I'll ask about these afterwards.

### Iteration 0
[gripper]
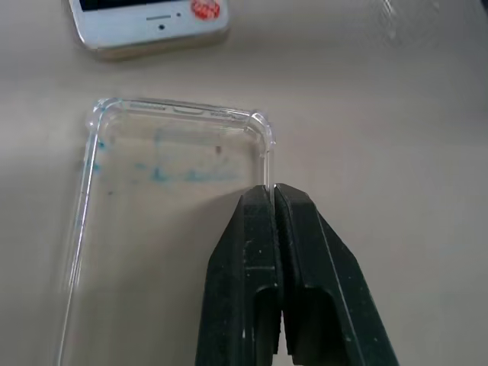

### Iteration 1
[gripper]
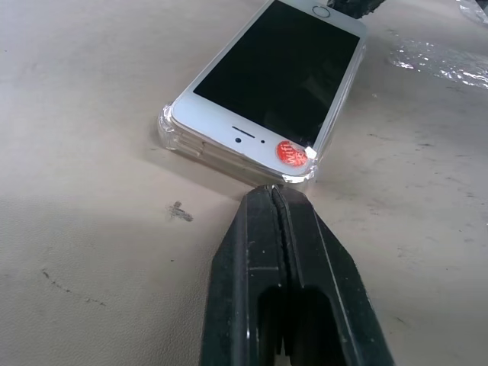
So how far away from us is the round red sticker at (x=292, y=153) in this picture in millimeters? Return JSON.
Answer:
{"value_mm": 107}
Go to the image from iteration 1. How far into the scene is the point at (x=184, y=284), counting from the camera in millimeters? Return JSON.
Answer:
{"value_mm": 83}
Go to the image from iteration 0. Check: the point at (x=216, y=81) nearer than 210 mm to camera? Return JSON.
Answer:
{"value": true}
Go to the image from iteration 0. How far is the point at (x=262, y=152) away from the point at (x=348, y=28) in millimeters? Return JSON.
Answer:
{"value_mm": 77}
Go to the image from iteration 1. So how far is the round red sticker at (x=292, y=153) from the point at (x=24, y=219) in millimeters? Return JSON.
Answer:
{"value_mm": 86}
